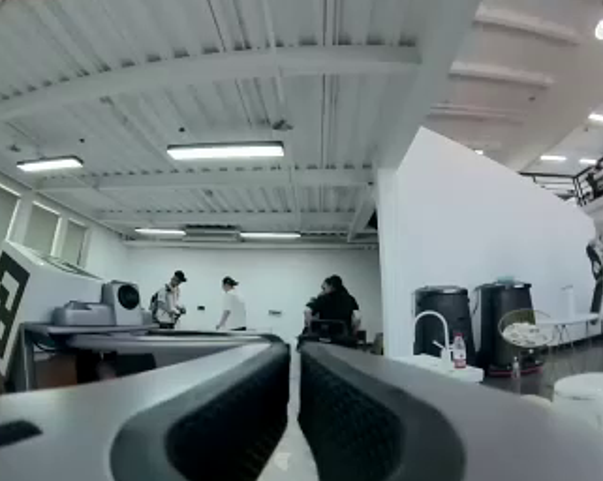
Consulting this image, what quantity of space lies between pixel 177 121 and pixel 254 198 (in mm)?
1980

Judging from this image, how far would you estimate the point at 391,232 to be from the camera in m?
3.018

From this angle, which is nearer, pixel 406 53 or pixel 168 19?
pixel 168 19

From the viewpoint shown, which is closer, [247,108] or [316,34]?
[316,34]

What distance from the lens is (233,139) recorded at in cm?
283.0

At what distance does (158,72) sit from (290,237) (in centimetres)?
392.6

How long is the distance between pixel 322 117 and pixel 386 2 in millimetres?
1252

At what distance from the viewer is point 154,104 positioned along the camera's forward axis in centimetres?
224.0

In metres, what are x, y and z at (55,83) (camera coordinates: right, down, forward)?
(-2.205, -1.334, 1.790)

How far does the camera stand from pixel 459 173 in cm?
350.1

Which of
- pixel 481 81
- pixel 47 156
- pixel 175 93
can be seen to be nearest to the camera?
pixel 175 93

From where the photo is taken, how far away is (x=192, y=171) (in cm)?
358.6

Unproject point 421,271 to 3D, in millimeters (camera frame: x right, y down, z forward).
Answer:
(1361, 370, 3125)

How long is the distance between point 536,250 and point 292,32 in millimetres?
4143

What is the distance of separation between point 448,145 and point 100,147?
458.2cm

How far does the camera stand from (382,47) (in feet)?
5.473

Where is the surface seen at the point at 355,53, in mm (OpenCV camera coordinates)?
(383, -1259, 1665)

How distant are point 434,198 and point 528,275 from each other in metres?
1.750

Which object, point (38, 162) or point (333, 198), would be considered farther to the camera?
point (333, 198)

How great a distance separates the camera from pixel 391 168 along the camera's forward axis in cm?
305.4

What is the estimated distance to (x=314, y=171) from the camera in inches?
139.07

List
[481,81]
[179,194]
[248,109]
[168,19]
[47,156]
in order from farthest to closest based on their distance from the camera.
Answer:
[481,81], [179,194], [47,156], [248,109], [168,19]

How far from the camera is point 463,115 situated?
640.9cm
